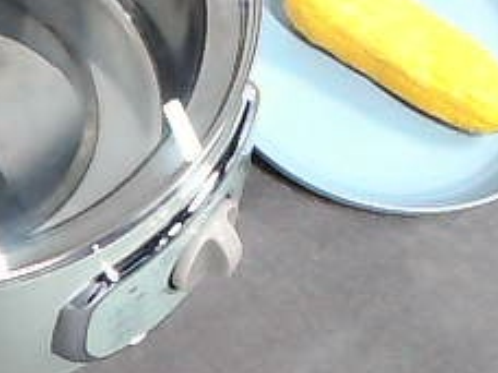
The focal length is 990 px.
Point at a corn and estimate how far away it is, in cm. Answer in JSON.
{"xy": [348, 11], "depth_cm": 48.8}
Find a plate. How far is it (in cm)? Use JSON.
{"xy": [328, 127], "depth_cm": 49.0}
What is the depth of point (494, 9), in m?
0.528
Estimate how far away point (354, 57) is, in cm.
49.5
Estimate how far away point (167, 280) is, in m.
0.358
